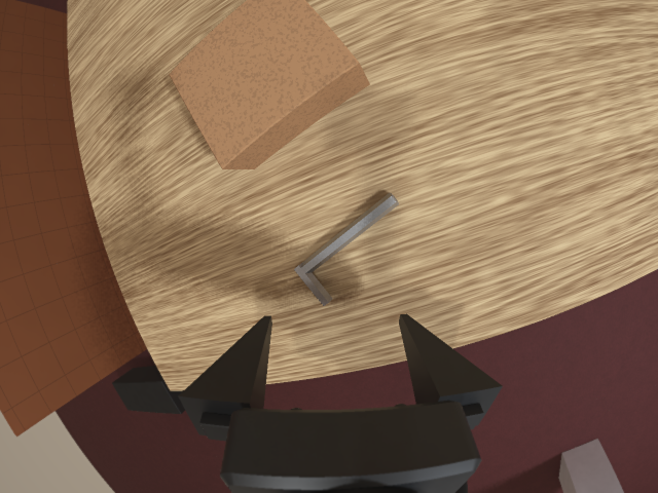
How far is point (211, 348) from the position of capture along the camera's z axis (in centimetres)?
24.2

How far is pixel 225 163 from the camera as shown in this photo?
159mm

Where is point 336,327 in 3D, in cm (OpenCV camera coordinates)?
(0.5, 5.4, 20.6)

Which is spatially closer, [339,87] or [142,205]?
[339,87]

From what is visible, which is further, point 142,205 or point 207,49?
point 142,205

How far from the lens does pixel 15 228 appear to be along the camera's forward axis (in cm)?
33.7

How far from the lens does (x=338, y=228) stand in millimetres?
191

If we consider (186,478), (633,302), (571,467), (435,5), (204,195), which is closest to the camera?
(435,5)

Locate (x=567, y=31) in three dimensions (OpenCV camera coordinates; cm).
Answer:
(14.9, -13.5, 12.4)

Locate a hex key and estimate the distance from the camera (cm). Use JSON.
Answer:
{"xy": [340, 243], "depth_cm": 18.5}

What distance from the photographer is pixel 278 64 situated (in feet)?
0.46

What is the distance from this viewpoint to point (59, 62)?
440 millimetres

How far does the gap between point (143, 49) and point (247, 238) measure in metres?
0.20

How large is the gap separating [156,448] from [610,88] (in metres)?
2.77

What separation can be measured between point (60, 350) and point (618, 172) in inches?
27.55

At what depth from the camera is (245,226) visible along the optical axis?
0.21 meters

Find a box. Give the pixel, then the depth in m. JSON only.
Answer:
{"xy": [264, 79], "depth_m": 0.144}

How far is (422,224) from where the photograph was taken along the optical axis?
0.18m

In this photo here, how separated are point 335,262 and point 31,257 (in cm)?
52.6
